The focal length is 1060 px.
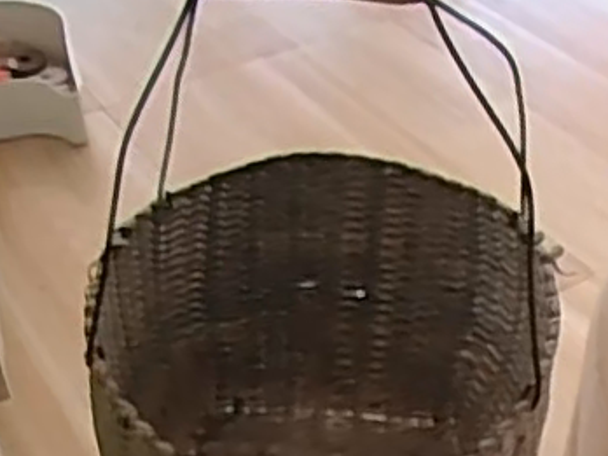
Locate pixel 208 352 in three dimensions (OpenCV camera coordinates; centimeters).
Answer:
(-8.2, 10.6, 90.4)

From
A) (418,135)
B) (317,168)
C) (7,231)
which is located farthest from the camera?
(418,135)

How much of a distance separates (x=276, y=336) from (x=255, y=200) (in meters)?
0.126

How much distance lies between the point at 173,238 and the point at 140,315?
65mm

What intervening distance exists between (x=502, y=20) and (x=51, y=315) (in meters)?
0.779

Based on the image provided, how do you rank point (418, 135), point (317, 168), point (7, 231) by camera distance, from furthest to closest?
1. point (418, 135)
2. point (7, 231)
3. point (317, 168)

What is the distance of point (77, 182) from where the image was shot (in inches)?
48.88

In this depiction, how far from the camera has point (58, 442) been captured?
2.976 feet

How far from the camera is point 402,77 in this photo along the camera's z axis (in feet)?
4.536

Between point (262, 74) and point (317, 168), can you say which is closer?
point (317, 168)

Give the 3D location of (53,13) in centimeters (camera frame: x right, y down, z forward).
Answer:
(-32.1, -27.4, 138.0)

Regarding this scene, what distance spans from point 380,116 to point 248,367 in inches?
21.12

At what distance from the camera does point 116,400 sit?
626mm

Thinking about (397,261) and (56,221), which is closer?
(397,261)

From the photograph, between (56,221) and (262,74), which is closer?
(56,221)

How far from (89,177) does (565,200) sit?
54.5cm

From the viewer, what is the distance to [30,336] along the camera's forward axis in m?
1.002

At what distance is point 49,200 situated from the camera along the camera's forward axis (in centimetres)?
123.6

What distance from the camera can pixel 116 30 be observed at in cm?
144.1

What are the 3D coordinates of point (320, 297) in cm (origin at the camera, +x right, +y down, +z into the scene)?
(1.4, 6.0, 91.1)

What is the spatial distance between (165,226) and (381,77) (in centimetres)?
65.1

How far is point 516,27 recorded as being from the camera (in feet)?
4.894

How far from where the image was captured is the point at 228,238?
879 millimetres
